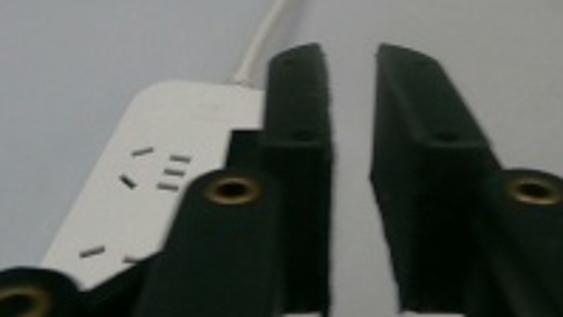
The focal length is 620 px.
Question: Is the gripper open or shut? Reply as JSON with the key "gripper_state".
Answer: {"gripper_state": "open"}

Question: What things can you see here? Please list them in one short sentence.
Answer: I can see a white power strip, its cable, a black gripper and a pale surface.

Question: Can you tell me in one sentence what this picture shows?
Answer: A black two-fingered gripper is held in front of a white power strip lying on a plain pale surface.

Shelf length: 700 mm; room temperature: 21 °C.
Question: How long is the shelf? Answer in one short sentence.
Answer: The shelf is 700 mm long.

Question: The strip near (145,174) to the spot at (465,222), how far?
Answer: 0.151 m

